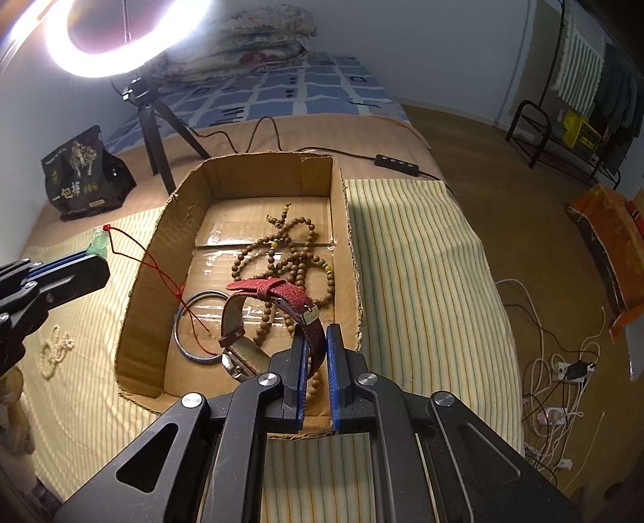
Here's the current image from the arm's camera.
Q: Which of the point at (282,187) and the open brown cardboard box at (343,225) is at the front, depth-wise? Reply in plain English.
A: The open brown cardboard box at (343,225), by the look of it.
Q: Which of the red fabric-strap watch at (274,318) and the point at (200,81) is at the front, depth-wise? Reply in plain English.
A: The red fabric-strap watch at (274,318), by the look of it.
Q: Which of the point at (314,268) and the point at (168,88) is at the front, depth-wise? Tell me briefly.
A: The point at (314,268), by the look of it.
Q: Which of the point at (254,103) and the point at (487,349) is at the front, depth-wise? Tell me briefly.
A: The point at (487,349), by the look of it.
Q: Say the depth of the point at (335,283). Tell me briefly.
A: Around 22.8 cm.
